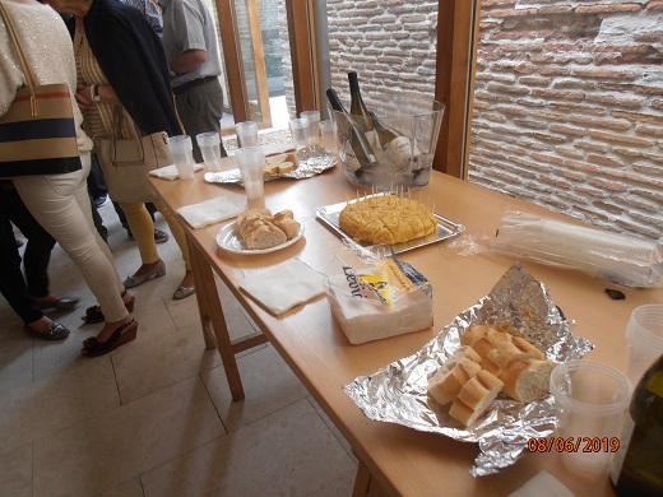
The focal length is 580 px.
Can you tell whether the ice bucket is broader than 0.24m?
1) Yes
2) No
Answer: 1
Determine whether the foil wrapping under bread at pixel (502,413) is wider than 0.6m.
1) Yes
2) No
Answer: 2
The foil wrapping under bread at pixel (502,413) and the beige trousers at pixel (75,231): which one is nearer to the camera?
1) the beige trousers
2) the foil wrapping under bread
Answer: 2
